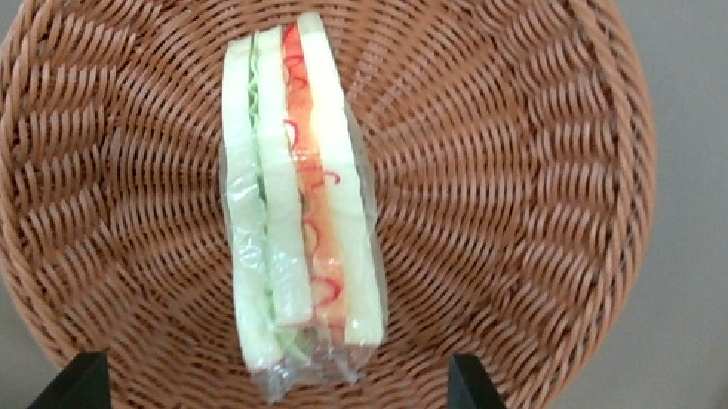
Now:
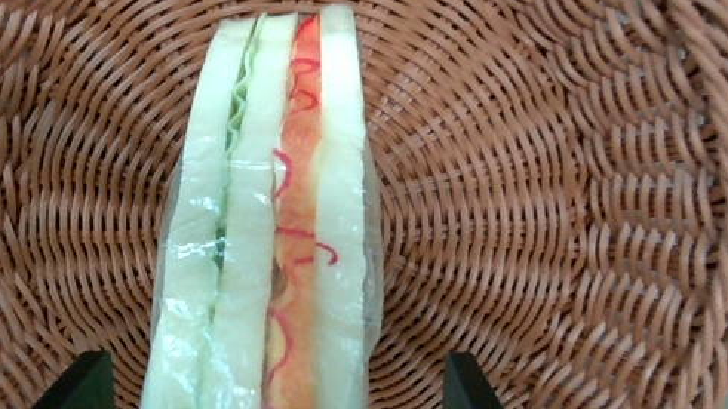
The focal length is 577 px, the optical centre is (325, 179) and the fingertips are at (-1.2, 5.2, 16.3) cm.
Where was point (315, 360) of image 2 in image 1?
[337, 240]
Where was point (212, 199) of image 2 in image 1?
[250, 160]
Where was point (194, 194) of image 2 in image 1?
[238, 160]
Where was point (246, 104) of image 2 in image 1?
[259, 95]
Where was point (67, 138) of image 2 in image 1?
[134, 153]
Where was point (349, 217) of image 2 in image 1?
[343, 151]
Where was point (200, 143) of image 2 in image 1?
[234, 127]
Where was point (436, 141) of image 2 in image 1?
[402, 95]
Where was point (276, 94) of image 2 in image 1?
[278, 83]
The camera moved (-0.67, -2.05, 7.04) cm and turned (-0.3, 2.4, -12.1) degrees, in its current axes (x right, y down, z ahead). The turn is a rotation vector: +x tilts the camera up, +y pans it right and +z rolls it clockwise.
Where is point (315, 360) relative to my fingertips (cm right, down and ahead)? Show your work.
In image 1: (337, 240)
Lens distortion: small
Without the rotation = (337, 240) rotated by (0.3, -2.4, 12.1) degrees = (300, 236)
Shift in y = 236 - 360 = -124 px
Pixels from centre = 236 - 179 = 57 px
Depth = (focal length * move down - pixels from centre * move ahead) / shift = (577 * (-2.05) - 57 * 7.04) / (-124) = (-1182.85 - 401.28) / (-124) = -1584.13 / (-124) = 12.8 cm
Right of the camera = (x - centre x) * depth / focal length = (315 - 325) * 12.8 / 577 = -0.2 cm
Down from the camera = (y - centre y) * depth / focal length = (360 - 179) * 12.8 / 577 = 4.0 cm
From the fingertips = (right, down, depth) - fingertips = (-0.2, 4.0, 12.8) - (-1.2, 5.2, 16.3) = (1.0, -1.2, -3.5) cm
Between the fingers? no
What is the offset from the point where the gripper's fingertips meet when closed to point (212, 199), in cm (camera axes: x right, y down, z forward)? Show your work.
In image 1: (250, 160)
Lens distortion: small
Without the rotation = (250, 160) rotated by (0.3, -2.4, 12.1) degrees = (231, 139)
Shift in y = 139 - 199 = -60 px
Pixels from centre = 139 - 179 = -40 px
Depth = (focal length * move down - pixels from centre * move ahead) / shift = (577 * (-2.05) - (-40) * 7.04) / (-60) = (-1182.85 - (-281.6)) / (-60) = -901.25 / (-60) = 15.0 cm
Right of the camera = (x - centre x) * depth / focal length = (212 - 325) * 15.0 / 577 = -2.9 cm
Down from the camera = (y - centre y) * depth / focal length = (199 - 179) * 15.0 / 577 = 0.5 cm
From the fingertips = (right, down, depth) - fingertips = (-2.9, 0.5, 15.0) - (-1.2, 5.2, 16.3) = (-1.7, -4.7, -1.3) cm
Between the fingers? no
